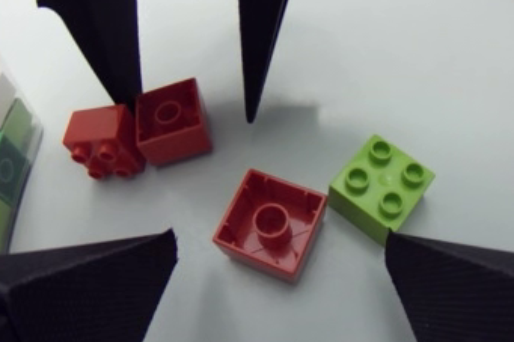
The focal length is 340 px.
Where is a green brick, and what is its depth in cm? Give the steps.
Pixel: (379, 186)
Endpoints: (347, 164), (411, 212)
Size in pixels = sqrt((411 - 347)^2 + (212 - 164)^2) = 80 px
True size: about 3.1 cm
Depth = focal length * true size / size in pixels = 340 * 3.1 / 80 = 13.2 cm
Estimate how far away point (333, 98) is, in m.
0.17
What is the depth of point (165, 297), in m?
0.13
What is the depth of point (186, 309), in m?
0.12
